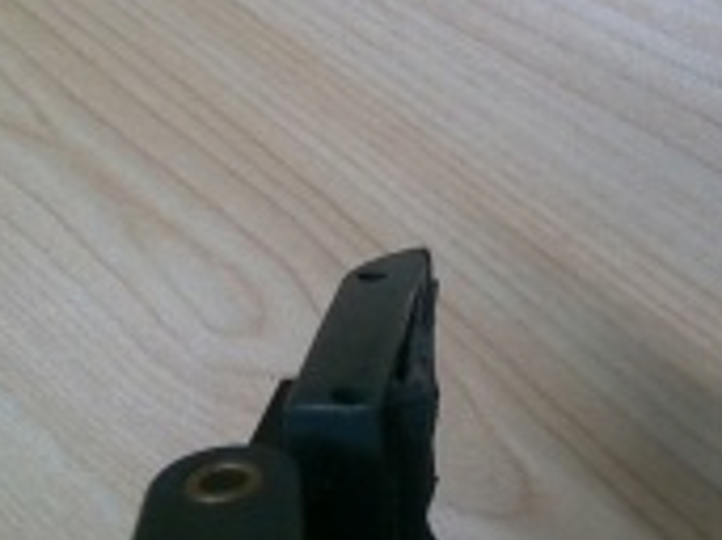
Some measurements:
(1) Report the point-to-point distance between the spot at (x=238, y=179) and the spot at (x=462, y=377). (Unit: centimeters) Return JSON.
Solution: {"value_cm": 5.0}
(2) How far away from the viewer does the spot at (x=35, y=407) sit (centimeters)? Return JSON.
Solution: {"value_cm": 15.8}
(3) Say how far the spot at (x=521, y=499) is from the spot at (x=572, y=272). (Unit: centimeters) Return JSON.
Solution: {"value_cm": 3.4}
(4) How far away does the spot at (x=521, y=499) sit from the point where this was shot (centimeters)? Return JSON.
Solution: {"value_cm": 12.9}
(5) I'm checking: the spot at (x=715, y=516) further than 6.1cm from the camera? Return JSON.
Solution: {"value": true}
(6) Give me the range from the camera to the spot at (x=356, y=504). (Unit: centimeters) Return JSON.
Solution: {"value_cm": 7.3}
